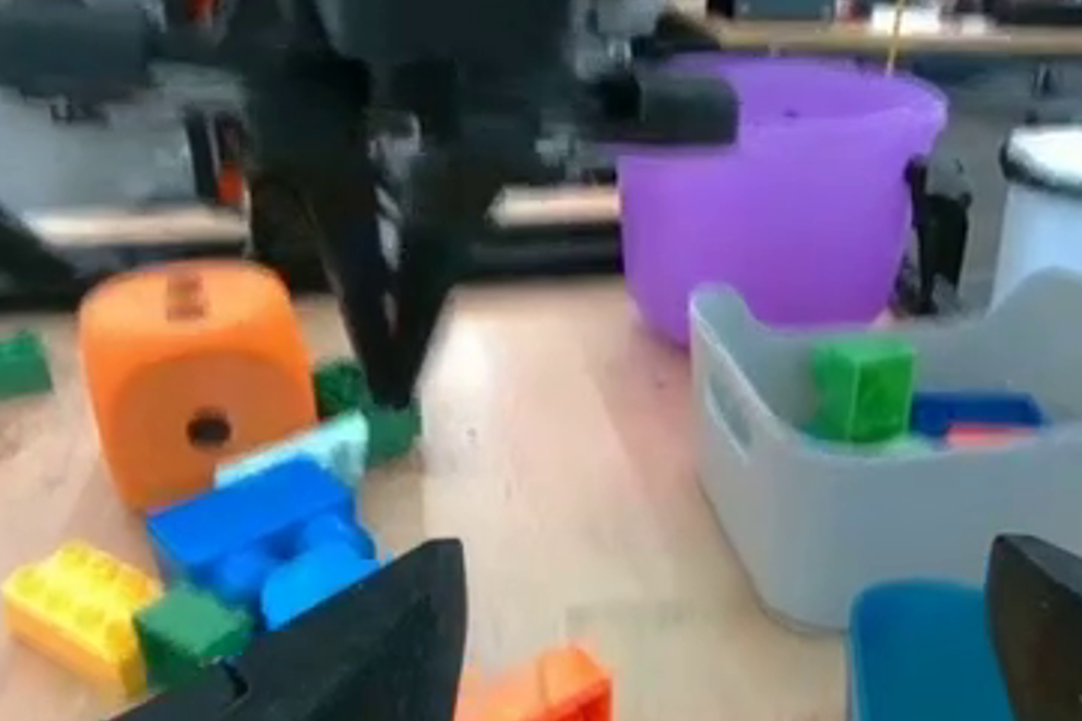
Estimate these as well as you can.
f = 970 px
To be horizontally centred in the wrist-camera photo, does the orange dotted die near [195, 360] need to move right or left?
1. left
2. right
2
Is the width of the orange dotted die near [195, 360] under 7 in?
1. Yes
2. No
1
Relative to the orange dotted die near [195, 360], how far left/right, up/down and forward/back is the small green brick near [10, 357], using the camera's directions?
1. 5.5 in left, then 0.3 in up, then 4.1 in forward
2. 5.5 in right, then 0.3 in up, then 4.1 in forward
1
